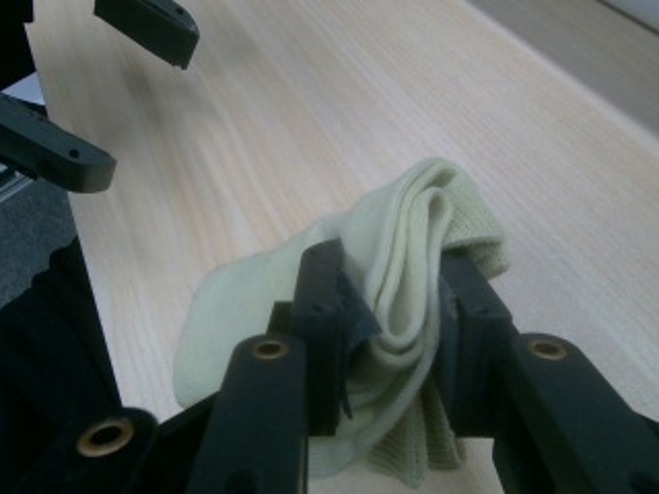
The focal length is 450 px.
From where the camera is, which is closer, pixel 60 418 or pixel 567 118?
pixel 567 118

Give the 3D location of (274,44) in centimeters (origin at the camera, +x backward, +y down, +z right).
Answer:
(-21.1, -9.6, -2.6)

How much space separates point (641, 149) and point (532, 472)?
0.412ft

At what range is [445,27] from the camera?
187 mm

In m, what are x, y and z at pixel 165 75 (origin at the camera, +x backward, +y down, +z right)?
(-0.223, -0.085, -0.081)

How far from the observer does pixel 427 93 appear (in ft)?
0.572

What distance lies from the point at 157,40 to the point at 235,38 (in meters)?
0.044

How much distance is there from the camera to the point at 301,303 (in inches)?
2.94

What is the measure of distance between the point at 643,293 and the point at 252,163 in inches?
5.58

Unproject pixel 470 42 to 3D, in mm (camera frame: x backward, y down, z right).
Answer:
(-180, -83, 57)

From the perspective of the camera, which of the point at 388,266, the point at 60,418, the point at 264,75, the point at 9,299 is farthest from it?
the point at 9,299

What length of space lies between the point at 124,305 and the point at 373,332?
0.126m

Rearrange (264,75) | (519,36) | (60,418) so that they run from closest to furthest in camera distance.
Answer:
(519,36) < (264,75) < (60,418)

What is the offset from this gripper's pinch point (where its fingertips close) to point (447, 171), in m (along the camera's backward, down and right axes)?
(0.015, -0.023, 0.015)

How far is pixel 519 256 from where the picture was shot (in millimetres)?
137

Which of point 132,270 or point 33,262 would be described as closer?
point 132,270

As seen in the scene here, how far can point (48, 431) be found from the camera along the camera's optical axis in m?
0.250

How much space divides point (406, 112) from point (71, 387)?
0.777 ft

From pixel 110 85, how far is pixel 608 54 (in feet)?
0.741

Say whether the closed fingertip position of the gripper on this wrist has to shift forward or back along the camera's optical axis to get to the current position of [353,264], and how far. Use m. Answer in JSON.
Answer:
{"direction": "back", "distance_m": 0.022}

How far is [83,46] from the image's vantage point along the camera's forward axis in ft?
0.832

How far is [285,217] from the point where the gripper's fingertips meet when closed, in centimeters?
6.4

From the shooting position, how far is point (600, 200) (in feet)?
0.452

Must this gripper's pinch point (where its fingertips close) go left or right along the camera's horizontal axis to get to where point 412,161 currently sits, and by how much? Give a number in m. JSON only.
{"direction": "right", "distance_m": 0.019}

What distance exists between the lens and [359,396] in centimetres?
8.2

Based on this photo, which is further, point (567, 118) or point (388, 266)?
point (567, 118)

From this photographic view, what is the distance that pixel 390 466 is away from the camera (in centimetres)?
9.3
